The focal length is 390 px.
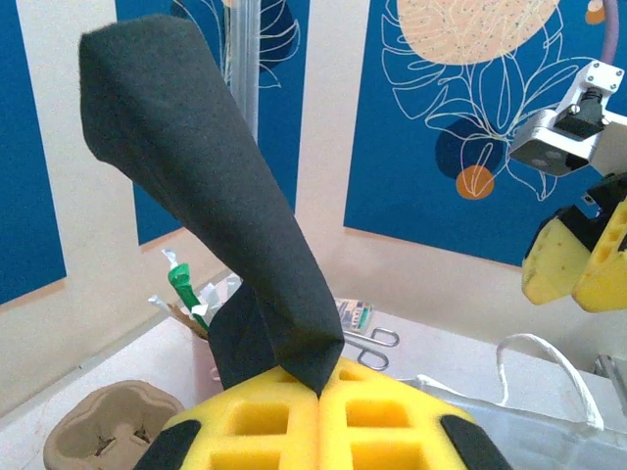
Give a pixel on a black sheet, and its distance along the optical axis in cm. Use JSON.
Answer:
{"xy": [196, 176], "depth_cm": 6.2}

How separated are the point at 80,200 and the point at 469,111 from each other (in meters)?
0.61

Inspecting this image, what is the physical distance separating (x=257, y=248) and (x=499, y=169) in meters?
0.67

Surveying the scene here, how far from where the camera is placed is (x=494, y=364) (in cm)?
61.9

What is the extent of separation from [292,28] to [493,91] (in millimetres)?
375

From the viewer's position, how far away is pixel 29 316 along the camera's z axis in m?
0.49

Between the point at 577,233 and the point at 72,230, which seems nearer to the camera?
the point at 577,233

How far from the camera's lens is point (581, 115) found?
23.2 cm

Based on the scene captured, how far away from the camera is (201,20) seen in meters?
0.65

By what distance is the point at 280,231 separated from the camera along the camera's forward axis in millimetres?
67

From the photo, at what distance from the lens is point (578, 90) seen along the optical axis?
0.24 meters

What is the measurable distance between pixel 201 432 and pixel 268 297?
0.02 meters

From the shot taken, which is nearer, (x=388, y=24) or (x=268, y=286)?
(x=268, y=286)

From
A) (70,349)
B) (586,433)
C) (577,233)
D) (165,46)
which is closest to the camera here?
(165,46)

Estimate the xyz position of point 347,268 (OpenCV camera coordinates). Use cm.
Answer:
(7.0, 7.3, 81.8)

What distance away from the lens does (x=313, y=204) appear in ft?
2.65

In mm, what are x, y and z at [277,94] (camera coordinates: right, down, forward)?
(-72, -278, 764)

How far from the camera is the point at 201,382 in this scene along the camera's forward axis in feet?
1.54
